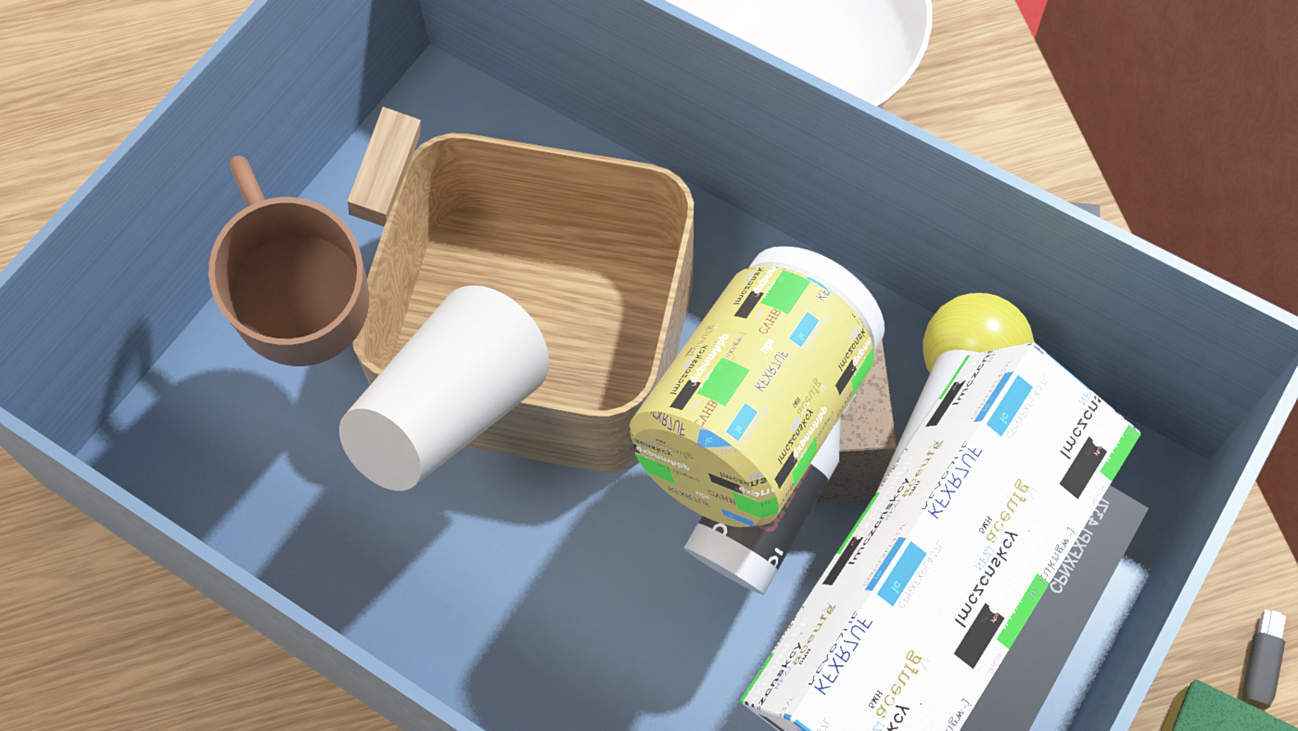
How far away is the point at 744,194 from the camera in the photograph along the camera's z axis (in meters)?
0.979

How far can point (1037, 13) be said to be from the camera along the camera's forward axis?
2144mm

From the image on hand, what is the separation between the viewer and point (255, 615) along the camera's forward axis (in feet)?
2.659

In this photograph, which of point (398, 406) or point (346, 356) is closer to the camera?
point (398, 406)

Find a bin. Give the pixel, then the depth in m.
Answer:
[556, 264], 0.981 m

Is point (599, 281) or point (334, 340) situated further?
point (599, 281)

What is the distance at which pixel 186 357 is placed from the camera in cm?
96.1

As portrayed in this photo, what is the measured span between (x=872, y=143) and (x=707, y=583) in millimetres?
271

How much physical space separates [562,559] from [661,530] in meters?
0.062

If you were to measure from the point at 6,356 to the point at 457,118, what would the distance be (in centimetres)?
34.5

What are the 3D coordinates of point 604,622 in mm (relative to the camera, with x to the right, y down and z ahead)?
(-26, 150, 881)

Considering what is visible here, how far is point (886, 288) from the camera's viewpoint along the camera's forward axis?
3.186 feet

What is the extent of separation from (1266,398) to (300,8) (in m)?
0.593

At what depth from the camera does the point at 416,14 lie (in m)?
1.026

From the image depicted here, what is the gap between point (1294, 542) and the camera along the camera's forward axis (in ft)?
5.053

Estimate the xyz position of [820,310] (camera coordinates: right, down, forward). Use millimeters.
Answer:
(84, -27, 742)

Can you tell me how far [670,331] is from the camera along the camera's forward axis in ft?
2.916

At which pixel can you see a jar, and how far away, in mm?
(758, 387), 719 mm

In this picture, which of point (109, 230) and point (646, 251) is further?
point (646, 251)
